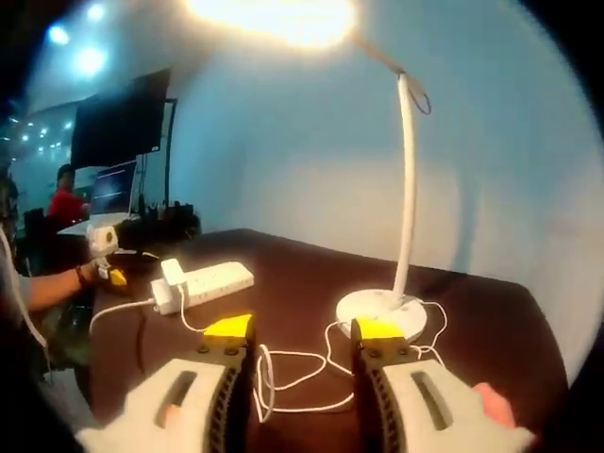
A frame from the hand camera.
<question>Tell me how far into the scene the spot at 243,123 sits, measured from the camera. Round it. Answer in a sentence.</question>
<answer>In this image, the depth of the spot at 243,123 is roughly 0.92 m.</answer>
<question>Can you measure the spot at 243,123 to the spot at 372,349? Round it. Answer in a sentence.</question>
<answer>The distance from the spot at 243,123 to the spot at 372,349 is 1.10 m.</answer>
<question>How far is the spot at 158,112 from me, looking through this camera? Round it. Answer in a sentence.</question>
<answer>The distance between the camera and the spot at 158,112 comes out to 0.51 m.</answer>
